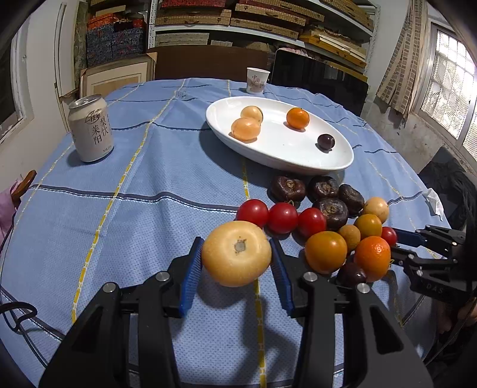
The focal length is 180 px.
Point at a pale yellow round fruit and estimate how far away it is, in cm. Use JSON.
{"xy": [235, 249], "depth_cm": 10.2}
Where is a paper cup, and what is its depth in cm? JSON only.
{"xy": [257, 77], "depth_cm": 46.5}
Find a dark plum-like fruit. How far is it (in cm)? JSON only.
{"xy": [325, 142], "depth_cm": 28.2}
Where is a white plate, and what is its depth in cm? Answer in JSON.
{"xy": [280, 147], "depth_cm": 27.4}
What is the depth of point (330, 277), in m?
0.143
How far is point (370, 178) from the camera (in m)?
0.273
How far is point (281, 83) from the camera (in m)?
1.164
